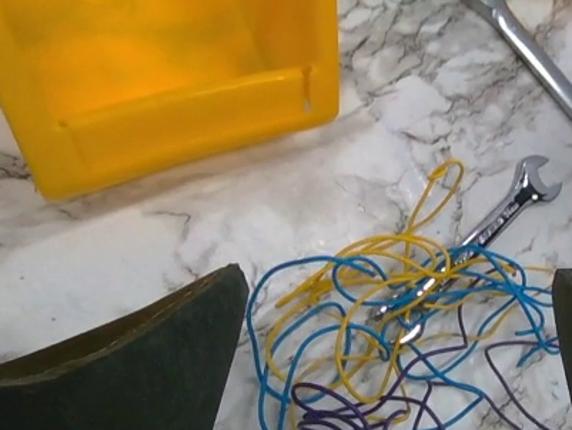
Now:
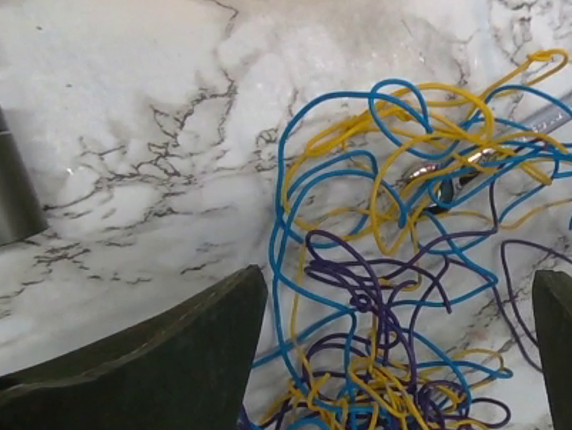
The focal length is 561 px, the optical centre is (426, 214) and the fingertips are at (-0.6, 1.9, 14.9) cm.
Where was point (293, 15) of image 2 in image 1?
[238, 204]
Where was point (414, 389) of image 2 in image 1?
out of view
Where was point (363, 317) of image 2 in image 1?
out of view
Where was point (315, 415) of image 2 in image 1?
out of view
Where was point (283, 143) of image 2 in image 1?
[250, 316]
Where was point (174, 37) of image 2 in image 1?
[139, 252]
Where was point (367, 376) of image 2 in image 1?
out of view
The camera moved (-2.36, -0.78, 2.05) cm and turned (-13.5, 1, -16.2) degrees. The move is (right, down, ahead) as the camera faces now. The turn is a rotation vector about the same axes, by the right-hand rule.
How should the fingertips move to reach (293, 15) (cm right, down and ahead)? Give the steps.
Same point in image 1: (238, 204)
Lens distortion: small
With the camera's turn undone = (238, 204) rotated by (13.5, -1, 16.2) degrees = (249, 13)
Disparity in x = 249 - 293 = -44 px
Pixels from centre = 249 - 426 = -177 px
Depth = (focal length · move right - pixels from centre · move ahead) / disparity = (561 · (-2.36) - (-177) · 2.05) / (-44) = (-1323.96 - (-362.85)) / (-44) = -961.11 / (-44) = 21.8 cm
Right of the camera = (x - centre x) · depth / focal length = (293 - 426) · 21.8 / 561 = -5.2 cm
Down from the camera = (y - centre y) · depth / focal length = (15 - 214) · 21.8 / 561 = -7.7 cm
From the fingertips = (right, down, depth) - fingertips = (-5.2, -7.7, 21.8) - (-0.6, 1.9, 14.9) = (-4.6, -9.6, 6.9) cm
Between the fingers? no
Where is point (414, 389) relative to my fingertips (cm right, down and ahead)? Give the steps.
Same point in image 1: out of view, so can't triangulate
Estimated depth ≈ 21.9 cm
Right of the camera = (x - centre x) · depth / focal length = (414 - 426) · 21.9 / 561 = -0.5 cm
Down from the camera = (y - centre y) · depth / focal length = (389 - 214) · 21.9 / 561 = 6.8 cm
From the fingertips = (right, down, depth) - fingertips = (-0.5, 6.8, 21.9) - (-0.6, 1.9, 14.9) = (0.1, 4.9, 7.0) cm
Between the fingers? no
